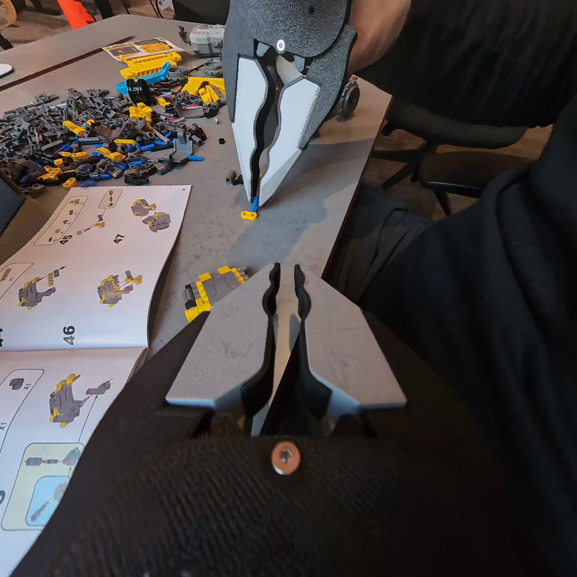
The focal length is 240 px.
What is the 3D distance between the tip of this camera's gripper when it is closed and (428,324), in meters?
0.105

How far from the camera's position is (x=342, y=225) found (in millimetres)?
242

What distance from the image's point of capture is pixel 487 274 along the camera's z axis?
0.145 m

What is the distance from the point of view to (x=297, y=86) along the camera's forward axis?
6.74 inches

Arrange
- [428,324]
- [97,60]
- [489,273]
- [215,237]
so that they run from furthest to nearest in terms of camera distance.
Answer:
[97,60] > [215,237] > [428,324] > [489,273]

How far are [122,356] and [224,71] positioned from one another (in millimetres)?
217

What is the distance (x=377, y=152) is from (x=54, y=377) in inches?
59.82

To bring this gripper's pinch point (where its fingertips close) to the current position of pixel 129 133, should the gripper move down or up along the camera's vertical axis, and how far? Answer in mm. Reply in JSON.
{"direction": "up", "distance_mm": 173}

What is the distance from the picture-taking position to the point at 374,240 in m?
0.334

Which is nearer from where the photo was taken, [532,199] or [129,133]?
[532,199]

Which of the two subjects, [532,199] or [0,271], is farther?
[0,271]

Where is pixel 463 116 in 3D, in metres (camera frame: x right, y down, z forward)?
(0.200, -0.196, 0.276)

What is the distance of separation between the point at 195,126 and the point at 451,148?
1681mm

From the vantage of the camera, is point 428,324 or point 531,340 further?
point 428,324

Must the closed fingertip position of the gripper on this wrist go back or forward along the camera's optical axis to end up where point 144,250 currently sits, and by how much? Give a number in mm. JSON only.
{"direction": "forward", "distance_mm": 54}

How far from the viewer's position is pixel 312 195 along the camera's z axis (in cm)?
25.7

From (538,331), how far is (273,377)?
0.131 m

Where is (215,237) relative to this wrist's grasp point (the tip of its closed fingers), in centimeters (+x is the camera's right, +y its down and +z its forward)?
(-6.7, -3.2, 7.1)

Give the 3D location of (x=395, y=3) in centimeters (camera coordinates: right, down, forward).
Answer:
(8.1, -21.6, 18.4)

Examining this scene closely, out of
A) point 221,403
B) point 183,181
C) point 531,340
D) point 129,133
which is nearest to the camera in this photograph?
point 221,403

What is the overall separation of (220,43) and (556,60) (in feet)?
1.671

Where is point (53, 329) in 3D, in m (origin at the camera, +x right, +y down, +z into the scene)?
(-0.159, 0.028, 0.163)

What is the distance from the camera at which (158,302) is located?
0.187 metres

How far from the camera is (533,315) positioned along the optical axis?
0.122 meters

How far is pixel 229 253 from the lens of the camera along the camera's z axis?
213mm

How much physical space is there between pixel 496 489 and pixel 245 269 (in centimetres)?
17.6

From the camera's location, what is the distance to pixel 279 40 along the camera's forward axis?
16.0 cm
